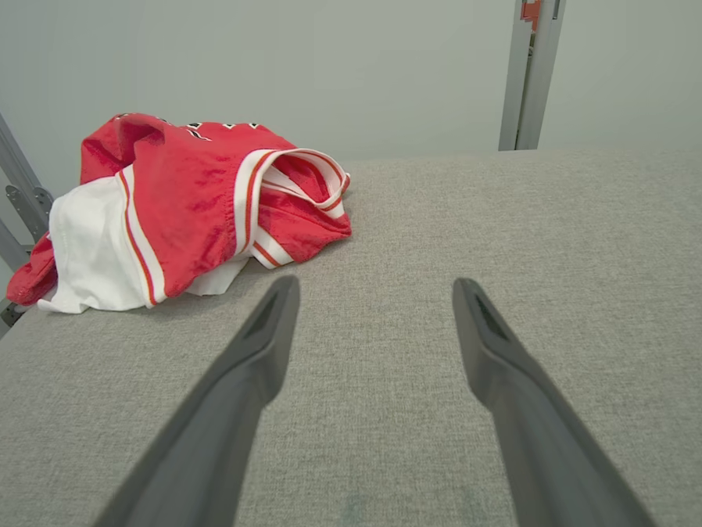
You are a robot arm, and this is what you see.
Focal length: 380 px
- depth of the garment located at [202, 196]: 24 cm.
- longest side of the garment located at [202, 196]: 23 cm.
